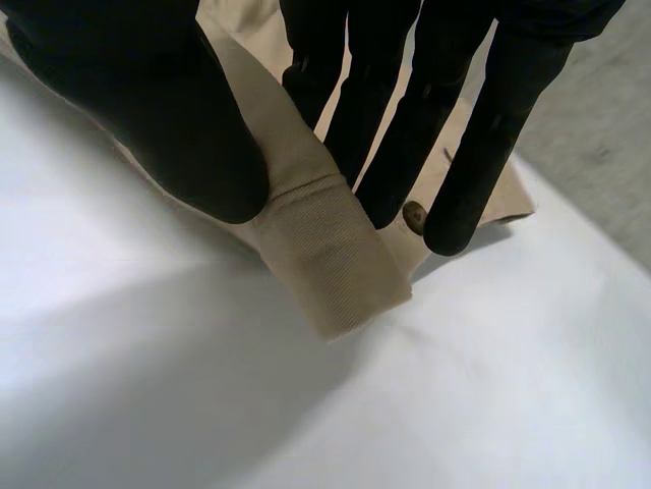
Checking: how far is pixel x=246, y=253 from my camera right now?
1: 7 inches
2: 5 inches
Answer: 1
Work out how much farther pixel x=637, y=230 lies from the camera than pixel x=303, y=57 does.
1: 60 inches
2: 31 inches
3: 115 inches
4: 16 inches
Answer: 4
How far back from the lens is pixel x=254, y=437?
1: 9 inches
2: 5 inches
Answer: 2
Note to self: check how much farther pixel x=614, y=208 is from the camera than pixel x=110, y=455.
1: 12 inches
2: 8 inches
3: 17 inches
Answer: 3
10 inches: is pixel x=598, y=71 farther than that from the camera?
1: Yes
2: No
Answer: 1
